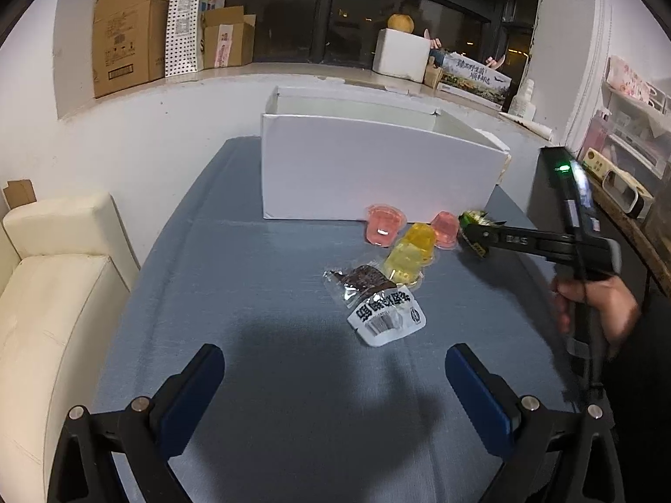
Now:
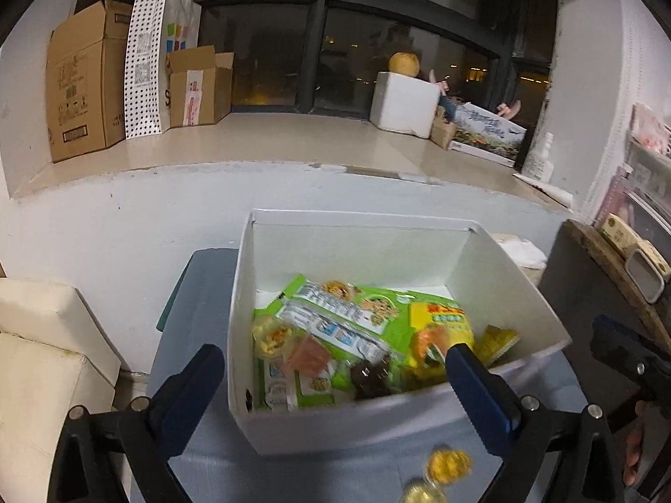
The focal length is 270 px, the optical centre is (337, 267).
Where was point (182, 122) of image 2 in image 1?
[213, 64]
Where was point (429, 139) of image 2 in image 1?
[423, 83]
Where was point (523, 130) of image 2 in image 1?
[509, 79]
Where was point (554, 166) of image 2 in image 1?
[536, 107]
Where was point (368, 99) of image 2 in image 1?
[371, 54]
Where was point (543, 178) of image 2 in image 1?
[525, 116]
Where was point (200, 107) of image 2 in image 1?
[230, 53]
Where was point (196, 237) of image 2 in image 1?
[228, 131]
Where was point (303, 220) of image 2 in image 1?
[311, 94]
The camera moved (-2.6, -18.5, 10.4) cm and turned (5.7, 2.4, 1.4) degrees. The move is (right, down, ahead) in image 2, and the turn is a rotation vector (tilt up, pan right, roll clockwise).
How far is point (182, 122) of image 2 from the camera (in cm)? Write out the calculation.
Match in image 1: (213, 64)
Lens distortion: too large to triangulate
Depth ≈ 52.8 cm
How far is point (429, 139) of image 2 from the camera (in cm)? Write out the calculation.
Match in image 1: (423, 83)
Lens distortion: too large to triangulate
Depth ≈ 72.1 cm
